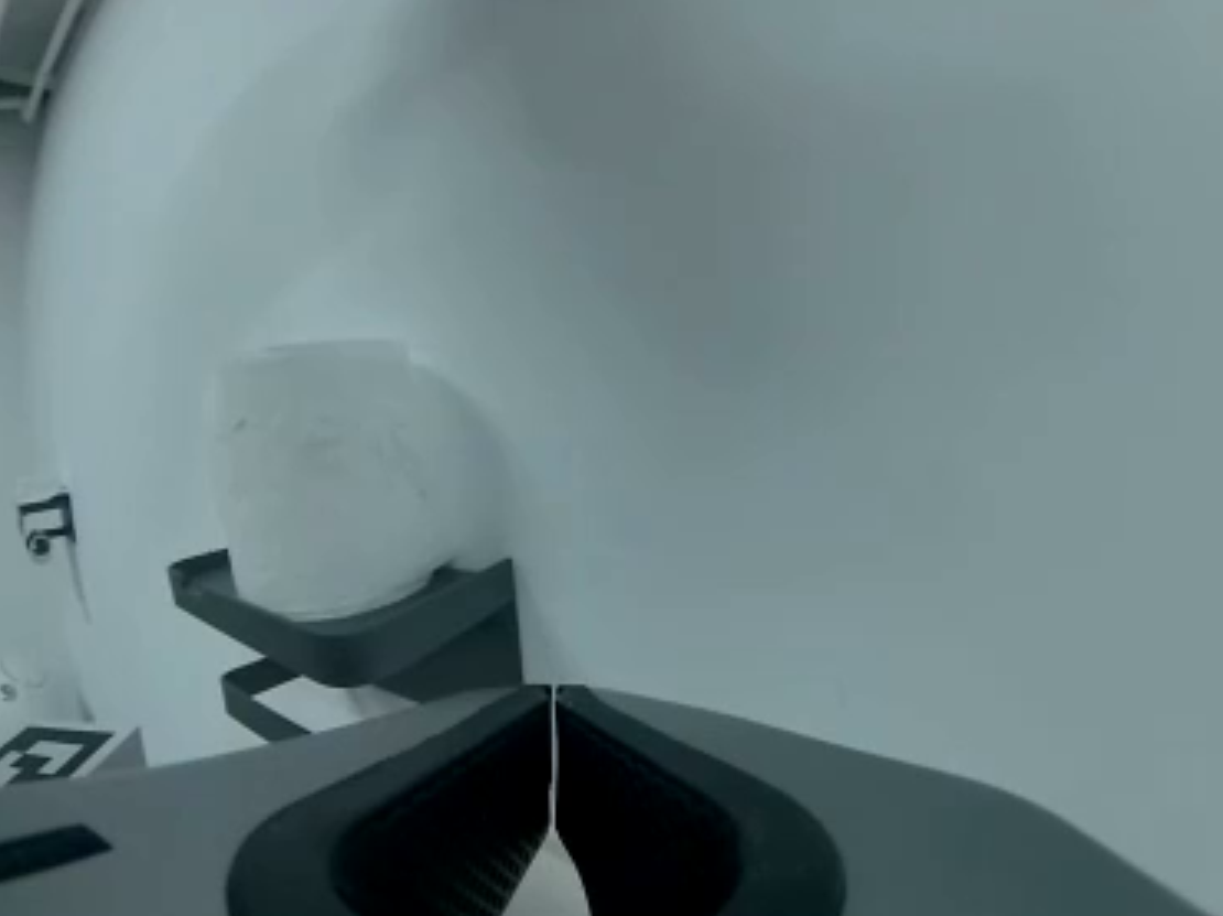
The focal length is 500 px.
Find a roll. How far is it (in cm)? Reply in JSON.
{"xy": [338, 464], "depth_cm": 18.6}
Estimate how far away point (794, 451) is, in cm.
16.2
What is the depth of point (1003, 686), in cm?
12.8
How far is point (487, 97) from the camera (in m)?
0.212
